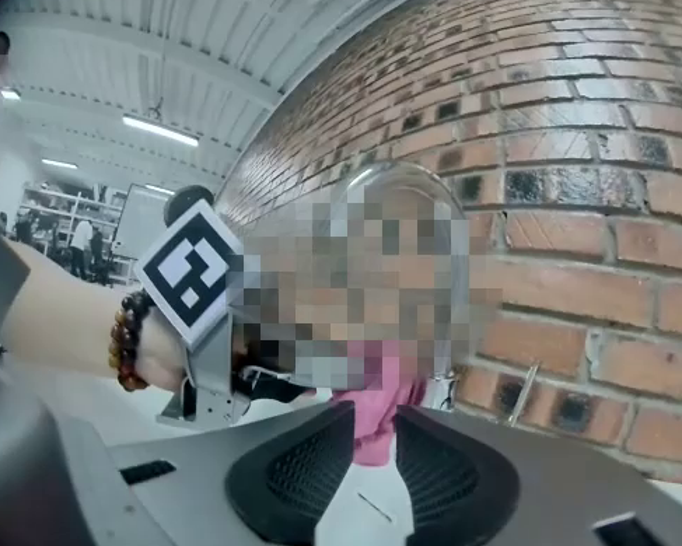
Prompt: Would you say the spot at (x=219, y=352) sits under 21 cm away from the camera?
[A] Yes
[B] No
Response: A

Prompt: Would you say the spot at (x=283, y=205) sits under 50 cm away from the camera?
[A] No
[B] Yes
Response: A

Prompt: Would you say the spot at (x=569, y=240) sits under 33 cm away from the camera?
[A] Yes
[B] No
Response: A

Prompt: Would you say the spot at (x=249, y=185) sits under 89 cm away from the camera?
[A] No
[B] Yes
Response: A

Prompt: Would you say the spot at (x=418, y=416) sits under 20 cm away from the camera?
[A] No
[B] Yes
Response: B

